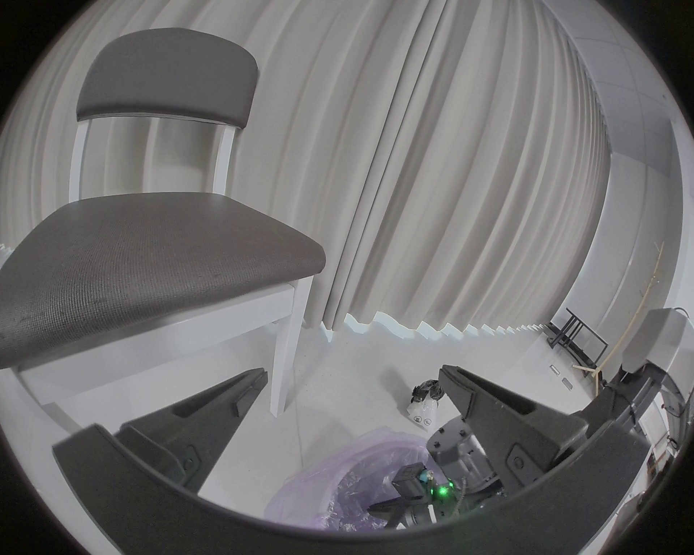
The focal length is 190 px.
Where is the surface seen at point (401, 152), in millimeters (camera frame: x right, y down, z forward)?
(151, -345, 442)

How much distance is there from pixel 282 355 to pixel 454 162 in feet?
2.542

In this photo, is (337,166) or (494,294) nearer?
(337,166)

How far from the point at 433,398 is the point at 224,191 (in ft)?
2.583

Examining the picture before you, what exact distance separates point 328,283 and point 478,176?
2.204 feet

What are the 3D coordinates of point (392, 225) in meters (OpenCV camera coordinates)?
(0.160, -0.186, 0.629)

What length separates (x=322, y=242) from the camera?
560 mm

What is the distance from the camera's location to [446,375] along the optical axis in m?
0.080

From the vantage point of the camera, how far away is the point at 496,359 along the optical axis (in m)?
0.868

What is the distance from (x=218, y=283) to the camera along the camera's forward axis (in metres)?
0.118

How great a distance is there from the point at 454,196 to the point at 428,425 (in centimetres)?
78.4

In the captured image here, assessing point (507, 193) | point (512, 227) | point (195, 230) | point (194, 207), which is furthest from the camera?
point (512, 227)

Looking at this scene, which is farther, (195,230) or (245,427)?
(245,427)

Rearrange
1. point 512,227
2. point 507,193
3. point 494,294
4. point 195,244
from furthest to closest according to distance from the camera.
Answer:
point 494,294 > point 512,227 > point 507,193 > point 195,244

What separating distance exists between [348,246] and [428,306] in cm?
46.7

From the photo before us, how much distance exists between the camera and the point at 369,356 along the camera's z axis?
2.231ft

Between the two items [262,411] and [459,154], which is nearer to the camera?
[262,411]

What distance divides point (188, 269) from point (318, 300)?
1.733 feet

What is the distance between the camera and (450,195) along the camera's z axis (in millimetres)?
616

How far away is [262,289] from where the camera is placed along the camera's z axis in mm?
196

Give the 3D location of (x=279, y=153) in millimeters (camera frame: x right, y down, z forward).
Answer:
(-198, -369, 467)

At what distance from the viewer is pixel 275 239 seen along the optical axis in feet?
0.626

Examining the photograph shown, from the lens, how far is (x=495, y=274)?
0.810m
